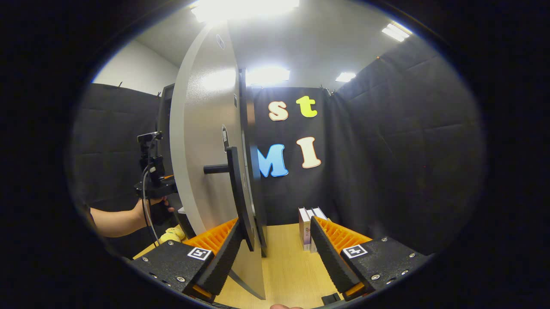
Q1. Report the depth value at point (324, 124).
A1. About 116.8 centimetres

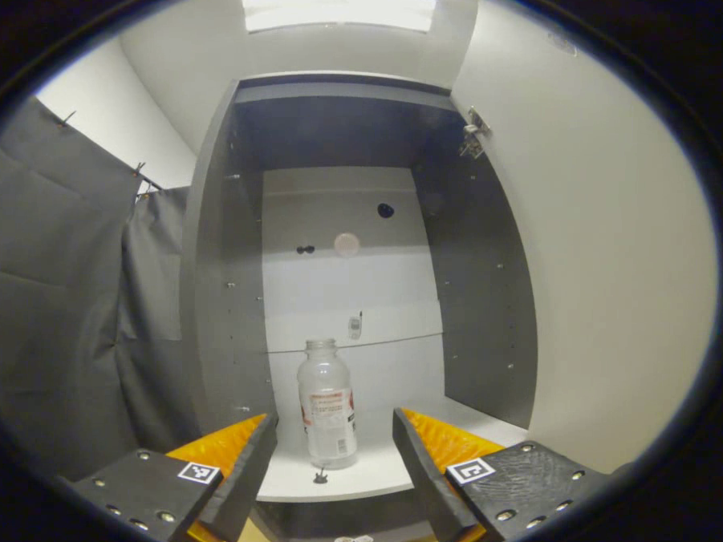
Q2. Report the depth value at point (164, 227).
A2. About 90.0 centimetres

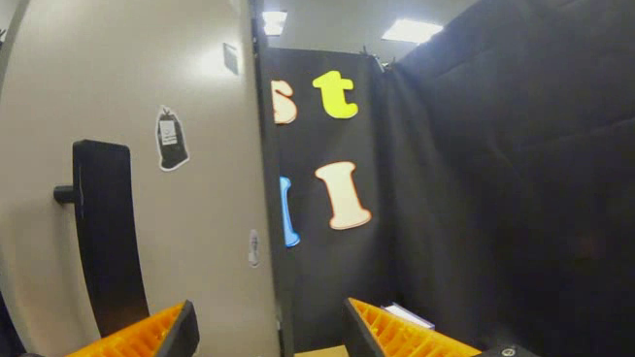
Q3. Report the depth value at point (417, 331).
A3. About 10.8 centimetres

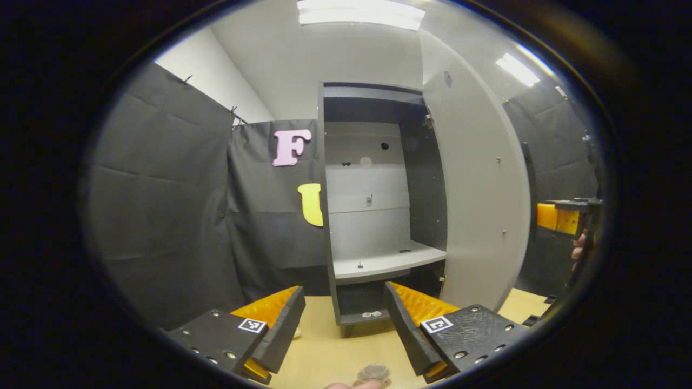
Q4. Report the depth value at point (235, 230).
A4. About 108.0 centimetres

